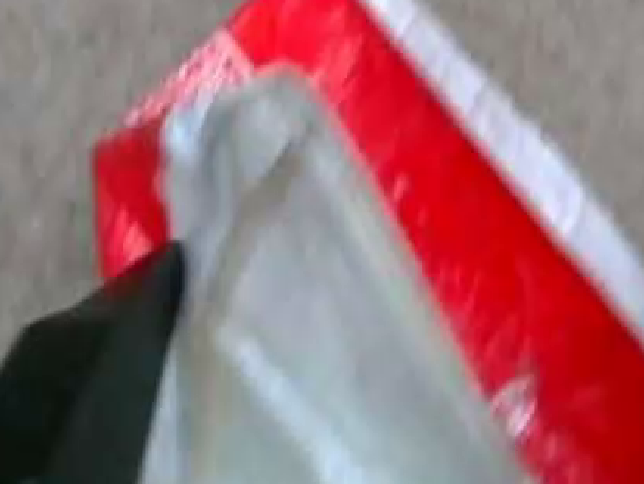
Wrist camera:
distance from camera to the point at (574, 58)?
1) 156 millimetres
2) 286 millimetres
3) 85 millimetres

1

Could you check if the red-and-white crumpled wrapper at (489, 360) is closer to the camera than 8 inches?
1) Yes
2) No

1

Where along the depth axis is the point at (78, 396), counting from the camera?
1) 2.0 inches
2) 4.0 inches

2

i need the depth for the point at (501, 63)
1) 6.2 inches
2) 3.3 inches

1

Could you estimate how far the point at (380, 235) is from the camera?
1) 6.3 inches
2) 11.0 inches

1

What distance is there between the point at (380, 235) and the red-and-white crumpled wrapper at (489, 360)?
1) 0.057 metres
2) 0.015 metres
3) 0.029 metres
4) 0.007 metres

3

